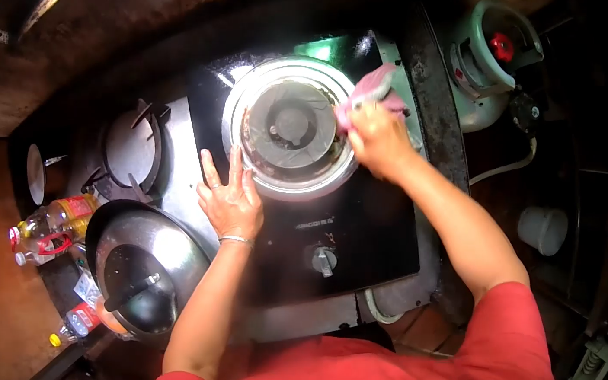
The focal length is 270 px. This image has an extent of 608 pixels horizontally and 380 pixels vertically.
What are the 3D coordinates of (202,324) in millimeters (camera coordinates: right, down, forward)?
(-131, 179, 300)

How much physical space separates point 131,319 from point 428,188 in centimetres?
63.3

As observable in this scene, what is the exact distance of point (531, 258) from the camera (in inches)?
45.32

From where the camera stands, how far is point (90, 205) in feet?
1.645

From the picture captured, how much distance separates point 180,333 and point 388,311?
1.486 ft

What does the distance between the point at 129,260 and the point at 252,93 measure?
1.262ft

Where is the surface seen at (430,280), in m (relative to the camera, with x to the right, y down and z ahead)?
(0.289, 0.213, 0.541)

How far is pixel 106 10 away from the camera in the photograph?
228 millimetres

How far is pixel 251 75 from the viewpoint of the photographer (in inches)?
15.74

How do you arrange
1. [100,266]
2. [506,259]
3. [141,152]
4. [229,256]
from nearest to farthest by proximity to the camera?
[506,259], [229,256], [100,266], [141,152]

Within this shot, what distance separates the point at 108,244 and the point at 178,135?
276 millimetres

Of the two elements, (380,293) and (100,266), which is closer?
(100,266)

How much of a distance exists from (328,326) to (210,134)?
18.95 inches

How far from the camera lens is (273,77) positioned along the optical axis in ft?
1.321

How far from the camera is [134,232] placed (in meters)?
0.423

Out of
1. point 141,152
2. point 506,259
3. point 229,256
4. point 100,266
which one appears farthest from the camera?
point 141,152

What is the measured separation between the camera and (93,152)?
505 millimetres

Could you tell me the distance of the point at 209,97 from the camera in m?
0.407

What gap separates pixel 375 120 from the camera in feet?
1.094

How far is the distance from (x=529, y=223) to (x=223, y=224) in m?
1.349

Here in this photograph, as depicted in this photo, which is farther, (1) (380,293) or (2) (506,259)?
(1) (380,293)

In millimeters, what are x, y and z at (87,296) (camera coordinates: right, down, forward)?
(-579, 310, 501)
